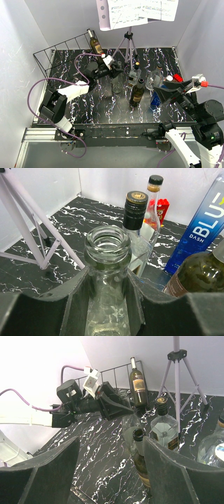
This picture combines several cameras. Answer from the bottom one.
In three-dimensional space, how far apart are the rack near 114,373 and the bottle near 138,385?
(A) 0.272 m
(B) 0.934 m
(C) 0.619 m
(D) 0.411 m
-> (A)
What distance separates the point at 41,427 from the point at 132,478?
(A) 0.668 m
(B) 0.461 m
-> (A)
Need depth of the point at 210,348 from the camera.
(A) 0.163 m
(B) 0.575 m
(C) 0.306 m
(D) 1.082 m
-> (B)
